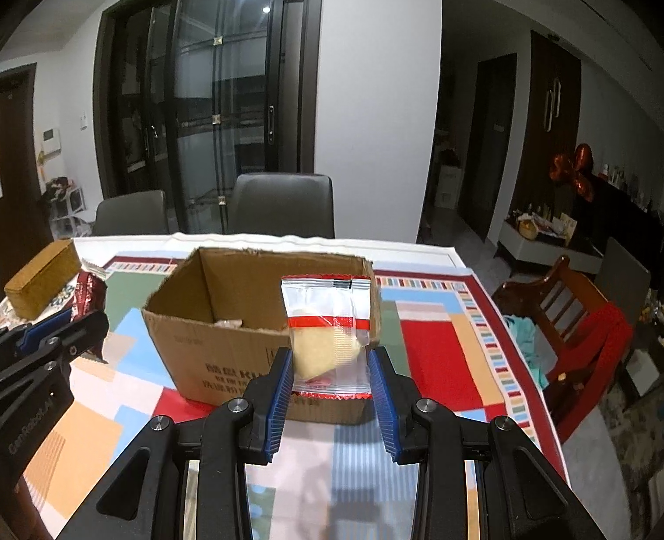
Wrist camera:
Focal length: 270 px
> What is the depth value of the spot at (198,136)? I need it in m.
1.33 m
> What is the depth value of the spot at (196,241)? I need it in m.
0.68 m
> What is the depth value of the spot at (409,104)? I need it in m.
1.10 m
